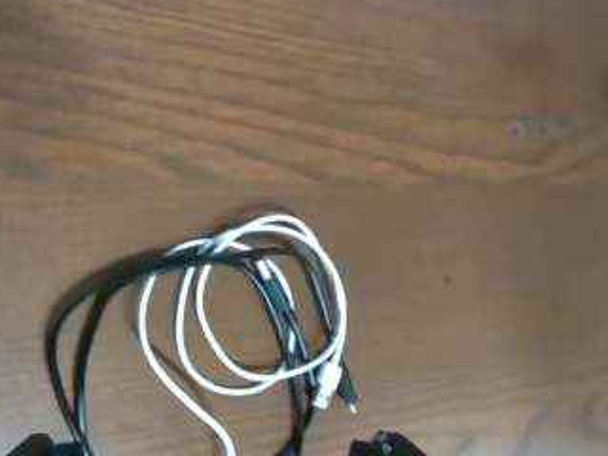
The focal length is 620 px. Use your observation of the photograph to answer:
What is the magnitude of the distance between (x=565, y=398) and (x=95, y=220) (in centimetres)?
41.5

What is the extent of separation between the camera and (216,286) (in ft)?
1.096

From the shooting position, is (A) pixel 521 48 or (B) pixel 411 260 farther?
(A) pixel 521 48

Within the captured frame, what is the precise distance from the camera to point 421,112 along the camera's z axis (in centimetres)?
45.2

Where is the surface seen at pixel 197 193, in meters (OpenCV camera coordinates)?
(-0.058, -0.018, 0.332)

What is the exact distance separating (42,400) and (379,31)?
1.048 feet

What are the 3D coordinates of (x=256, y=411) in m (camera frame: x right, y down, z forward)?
(-0.027, 0.103, 0.342)

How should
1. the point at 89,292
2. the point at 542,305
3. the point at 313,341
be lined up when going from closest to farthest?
the point at 89,292 → the point at 313,341 → the point at 542,305

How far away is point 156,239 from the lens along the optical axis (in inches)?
12.35

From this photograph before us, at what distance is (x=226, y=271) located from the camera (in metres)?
0.339

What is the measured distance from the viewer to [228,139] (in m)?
0.348

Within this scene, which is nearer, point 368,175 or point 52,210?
point 52,210

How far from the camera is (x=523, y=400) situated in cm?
49.2

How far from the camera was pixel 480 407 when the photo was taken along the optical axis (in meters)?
0.460

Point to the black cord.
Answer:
[72, 356]

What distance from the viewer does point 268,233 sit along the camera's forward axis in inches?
14.15

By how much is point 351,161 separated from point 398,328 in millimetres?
114

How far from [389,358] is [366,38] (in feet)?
0.698

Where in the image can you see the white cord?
[180,345]
